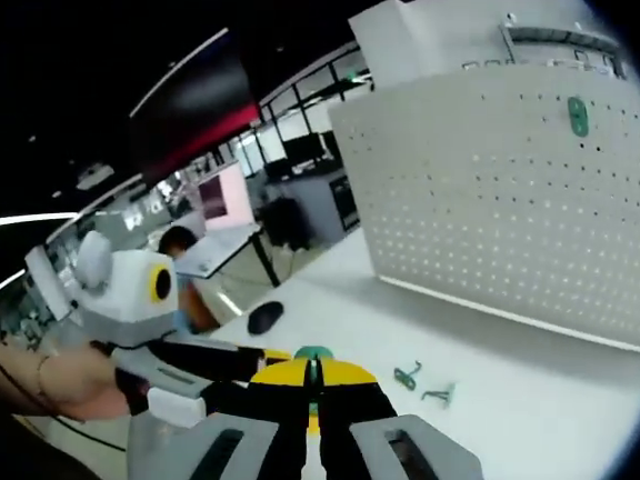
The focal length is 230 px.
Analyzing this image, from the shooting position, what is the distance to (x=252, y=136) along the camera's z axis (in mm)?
5013

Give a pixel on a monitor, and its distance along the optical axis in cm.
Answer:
(220,196), 81.3 cm

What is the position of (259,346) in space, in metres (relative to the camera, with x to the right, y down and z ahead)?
(-0.123, 0.216, 0.434)

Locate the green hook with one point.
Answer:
[311, 355]

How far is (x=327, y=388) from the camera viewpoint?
0.245ft

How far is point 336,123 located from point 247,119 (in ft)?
0.996

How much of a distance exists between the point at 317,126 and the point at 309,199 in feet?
8.014

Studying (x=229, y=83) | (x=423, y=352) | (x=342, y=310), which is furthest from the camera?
(x=229, y=83)

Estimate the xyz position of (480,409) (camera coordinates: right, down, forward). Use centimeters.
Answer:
(20.8, 21.2, 18.7)

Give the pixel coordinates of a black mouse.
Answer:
(265, 315)

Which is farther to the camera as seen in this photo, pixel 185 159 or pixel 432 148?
pixel 185 159

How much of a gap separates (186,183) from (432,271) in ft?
16.191

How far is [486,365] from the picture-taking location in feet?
0.790

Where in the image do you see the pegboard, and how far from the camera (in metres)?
(509, 196), 0.226 metres

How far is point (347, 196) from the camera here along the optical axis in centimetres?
255.8

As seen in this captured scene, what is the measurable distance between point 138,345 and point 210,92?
68.1cm

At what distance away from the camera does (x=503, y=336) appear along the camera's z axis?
10.42 inches

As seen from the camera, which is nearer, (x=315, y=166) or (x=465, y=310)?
(x=465, y=310)

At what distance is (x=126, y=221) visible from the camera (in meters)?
4.015

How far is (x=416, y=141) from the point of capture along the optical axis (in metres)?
0.297

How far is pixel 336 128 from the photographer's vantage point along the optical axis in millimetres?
394
